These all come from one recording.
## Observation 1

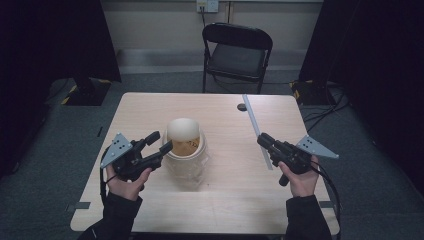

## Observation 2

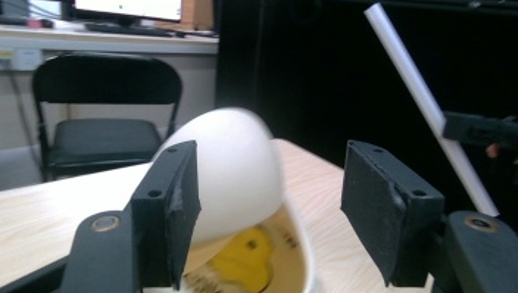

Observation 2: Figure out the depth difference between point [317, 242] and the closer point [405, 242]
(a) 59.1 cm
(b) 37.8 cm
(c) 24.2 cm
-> b
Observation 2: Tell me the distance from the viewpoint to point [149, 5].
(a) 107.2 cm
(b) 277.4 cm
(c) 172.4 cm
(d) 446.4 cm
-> c
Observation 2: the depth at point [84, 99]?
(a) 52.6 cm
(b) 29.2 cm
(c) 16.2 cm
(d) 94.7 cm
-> d
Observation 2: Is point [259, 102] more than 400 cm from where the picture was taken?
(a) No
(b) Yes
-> a
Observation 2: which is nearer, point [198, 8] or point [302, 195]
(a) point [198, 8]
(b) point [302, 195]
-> b
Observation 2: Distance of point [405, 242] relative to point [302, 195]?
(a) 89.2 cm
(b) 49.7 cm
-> b
